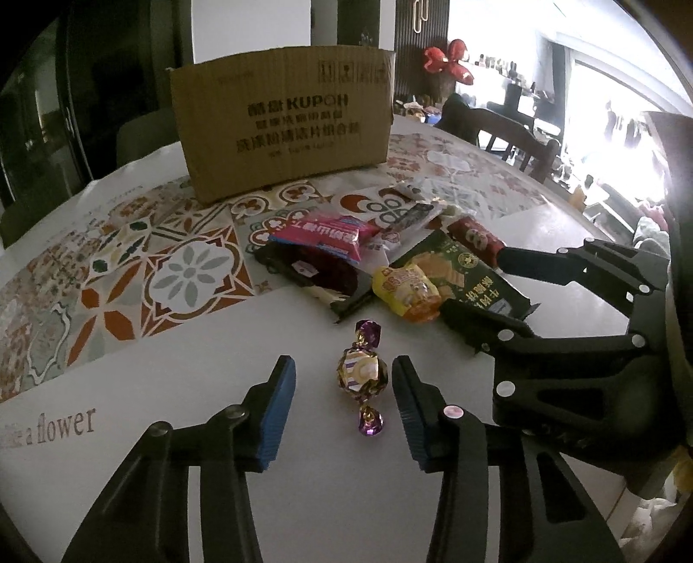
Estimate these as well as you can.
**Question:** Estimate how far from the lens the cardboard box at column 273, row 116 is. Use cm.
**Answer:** Somewhere near 20.6 centimeters.

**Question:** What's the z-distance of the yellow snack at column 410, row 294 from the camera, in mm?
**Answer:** 146 millimeters or so.

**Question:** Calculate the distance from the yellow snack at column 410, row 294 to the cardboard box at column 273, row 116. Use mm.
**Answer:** Roughly 207 millimeters.

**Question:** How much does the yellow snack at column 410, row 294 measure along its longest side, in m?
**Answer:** Maybe 0.043 meters.

